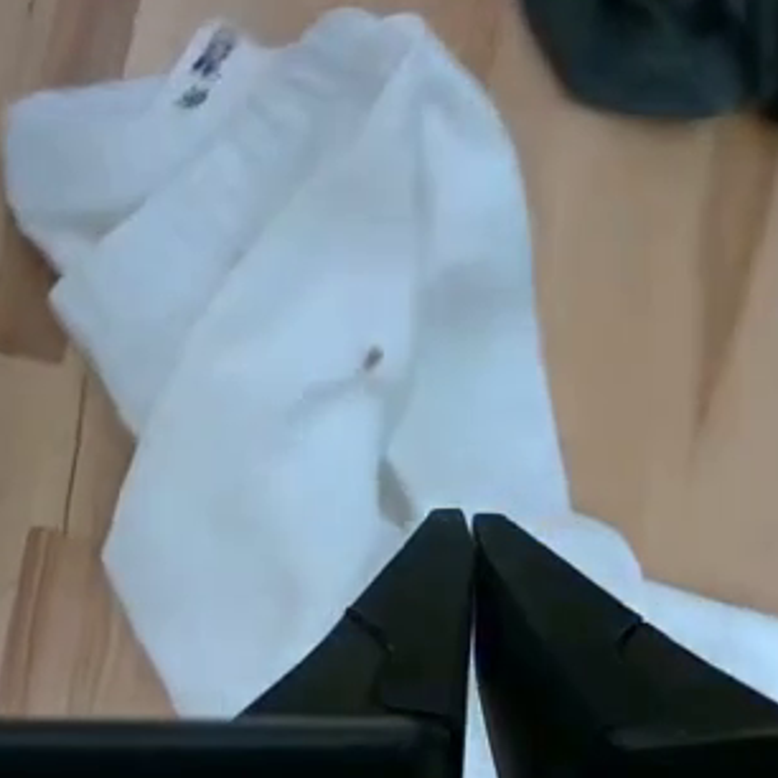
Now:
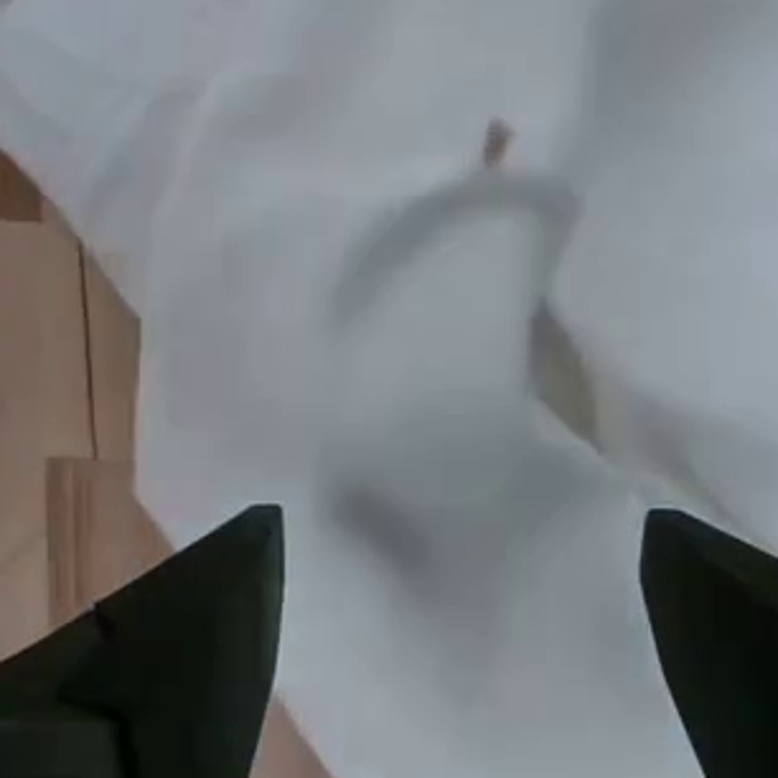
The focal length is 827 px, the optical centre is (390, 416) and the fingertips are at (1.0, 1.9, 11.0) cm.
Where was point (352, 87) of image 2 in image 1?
[285, 315]
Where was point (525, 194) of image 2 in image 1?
[381, 390]
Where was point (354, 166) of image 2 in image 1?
[281, 360]
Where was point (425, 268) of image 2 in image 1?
[315, 426]
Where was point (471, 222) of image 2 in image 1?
[349, 403]
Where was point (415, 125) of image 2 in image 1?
[319, 342]
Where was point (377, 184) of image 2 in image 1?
[299, 374]
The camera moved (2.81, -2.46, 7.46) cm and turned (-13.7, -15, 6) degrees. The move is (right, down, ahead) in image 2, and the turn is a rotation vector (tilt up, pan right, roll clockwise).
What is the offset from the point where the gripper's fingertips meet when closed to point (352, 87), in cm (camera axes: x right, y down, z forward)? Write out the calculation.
In image 1: (285, 315)
Lens distortion: small
With the camera's turn undone = (285, 315) rotated by (13.7, 15, -6) degrees = (482, 104)
Shift in x = 482 - 352 = 130 px
Pixels from centre = 482 - 390 = 92 px
Depth = (focal length * move right - pixels from centre * move ahead) / shift = (827 * 2.81 - 92 * 7.46) / 130 = (2323.87 - 686.32) / 130 = 1637.55 / 130 = 12.6 cm
Right of the camera = (x - centre x) * depth / focal length = (352 - 390) * 12.6 / 827 = -0.6 cm
Down from the camera = (y - centre y) * depth / focal length = (87 - 416) * 12.6 / 827 = -5.0 cm
From the fingertips = (right, down, depth) - fingertips = (-0.6, -5.0, 12.6) - (1.0, 1.9, 11.0) = (-1.6, -6.9, 1.6) cm
Between the fingers? no
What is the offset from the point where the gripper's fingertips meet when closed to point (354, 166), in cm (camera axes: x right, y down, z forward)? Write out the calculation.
In image 1: (281, 360)
Lens distortion: small
With the camera's turn undone = (281, 360) rotated by (13.7, 15, -6) degrees = (483, 154)
Shift in x = 483 - 354 = 129 px
Pixels from centre = 483 - 390 = 93 px
Depth = (focal length * move right - pixels from centre * move ahead) / shift = (827 * 2.81 - 93 * 7.46) / 129 = (2323.87 - 693.78) / 129 = 1630.09 / 129 = 12.6 cm
Right of the camera = (x - centre x) * depth / focal length = (354 - 390) * 12.6 / 827 = -0.5 cm
Down from the camera = (y - centre y) * depth / focal length = (166 - 416) * 12.6 / 827 = -3.8 cm
From the fingertips = (right, down, depth) - fingertips = (-0.5, -3.8, 12.6) - (1.0, 1.9, 11.0) = (-1.5, -5.7, 1.6) cm
Between the fingers? no
